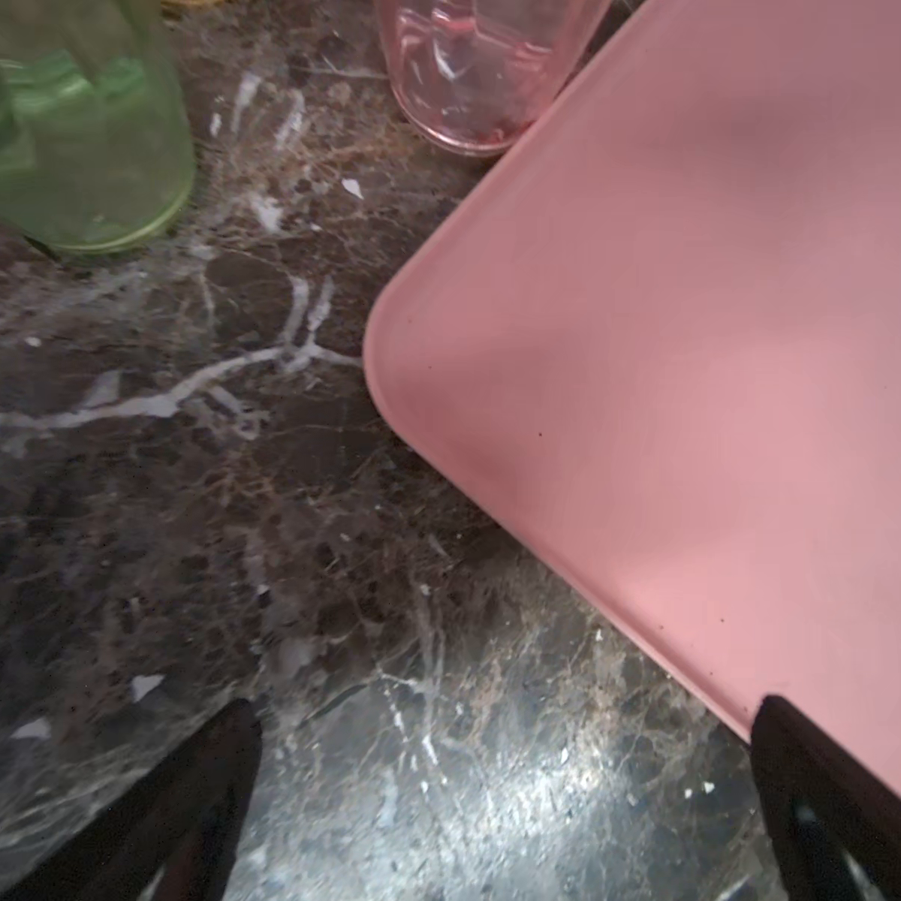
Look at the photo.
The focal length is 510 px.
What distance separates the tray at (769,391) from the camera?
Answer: The tray at (769,391) has a depth from the camera of 20.5cm.
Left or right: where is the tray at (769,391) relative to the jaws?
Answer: For alignment with the tray at (769,391), the direction of travel is right.
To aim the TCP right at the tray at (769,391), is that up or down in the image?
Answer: Aiming the end effector at the tray at (769,391) requires, in the camera image, a move up.
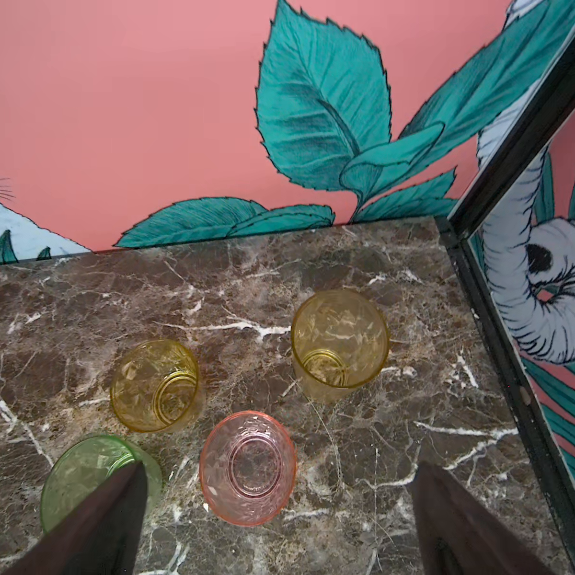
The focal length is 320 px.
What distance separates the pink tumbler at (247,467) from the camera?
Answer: The pink tumbler at (247,467) has a depth from the camera of 35.7cm.
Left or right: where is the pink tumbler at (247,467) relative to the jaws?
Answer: For alignment with the pink tumbler at (247,467), the direction of travel is left.
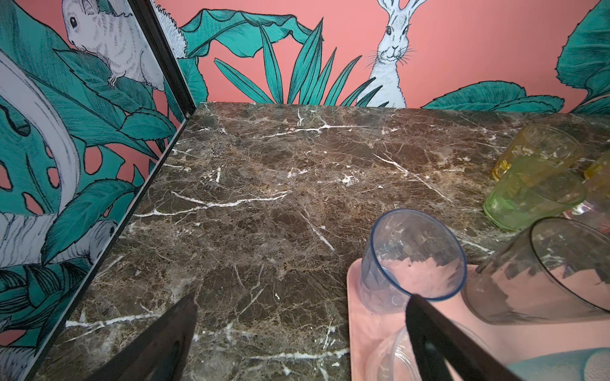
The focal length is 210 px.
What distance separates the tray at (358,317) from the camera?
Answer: The tray at (358,317) has a depth from the camera of 28.9cm.
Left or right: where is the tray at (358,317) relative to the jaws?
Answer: For alignment with the tray at (358,317), the direction of travel is right.
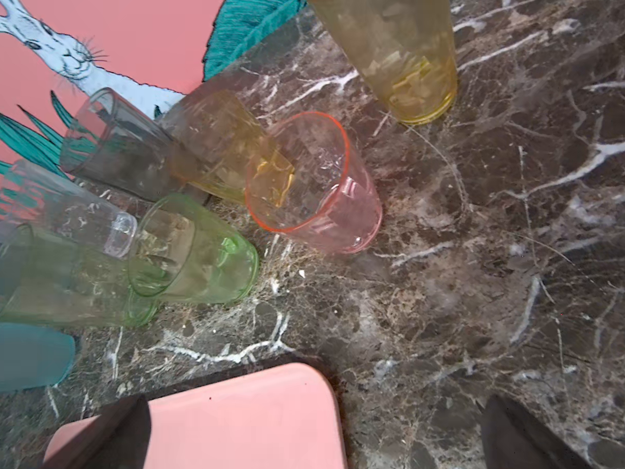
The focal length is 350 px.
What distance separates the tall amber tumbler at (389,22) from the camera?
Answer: The tall amber tumbler at (389,22) has a depth from the camera of 21.0cm.
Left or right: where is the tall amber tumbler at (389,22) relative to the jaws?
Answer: For alignment with the tall amber tumbler at (389,22), the direction of travel is right.
